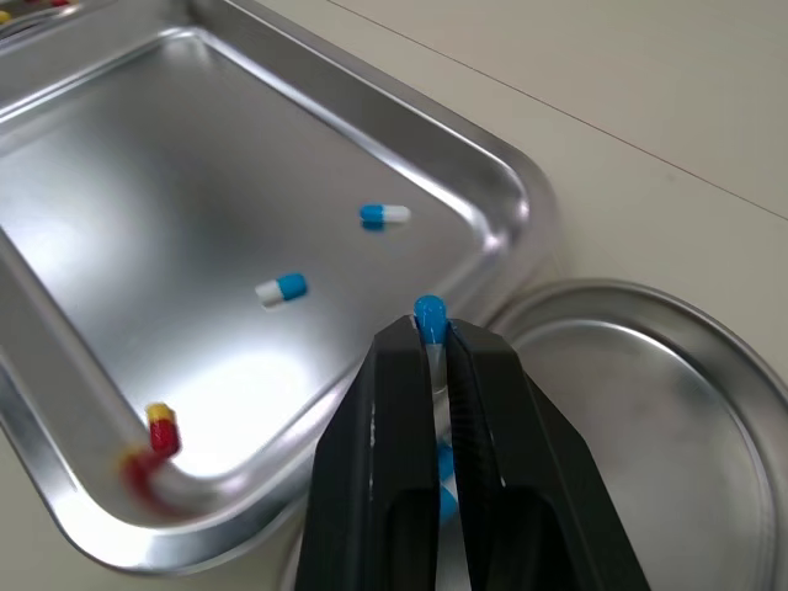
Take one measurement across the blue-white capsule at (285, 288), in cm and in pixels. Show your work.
True size ≈ 2.0 cm
Opposite edges: (259, 297), (304, 282)
Apparent size = √((304 - 259)² + (297 - 282)²) = 47 px
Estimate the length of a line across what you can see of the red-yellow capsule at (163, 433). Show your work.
True size ≈ 1.9 cm
Opposite edges: (160, 402), (166, 456)
Apparent size = √((166 - 160)² + (456 - 402)²) = 54 px
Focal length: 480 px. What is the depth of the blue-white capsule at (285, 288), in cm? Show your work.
Depth = focal length · true size / apparent size = 480 · 2.0 / 47 = 20.4 cm
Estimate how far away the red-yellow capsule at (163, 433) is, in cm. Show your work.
Depth = focal length · true size / apparent size = 480 · 1.9 / 54 = 16.9 cm
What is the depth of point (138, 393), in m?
0.180
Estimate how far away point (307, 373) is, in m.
0.184
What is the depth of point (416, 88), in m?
0.273
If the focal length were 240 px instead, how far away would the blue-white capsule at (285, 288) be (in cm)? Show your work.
Depth = focal length · true size / apparent size = 240 · 2.0 / 47 = 10.2 cm
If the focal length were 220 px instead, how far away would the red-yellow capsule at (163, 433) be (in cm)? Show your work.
Depth = focal length · true size / apparent size = 220 · 1.9 / 54 = 7.7 cm
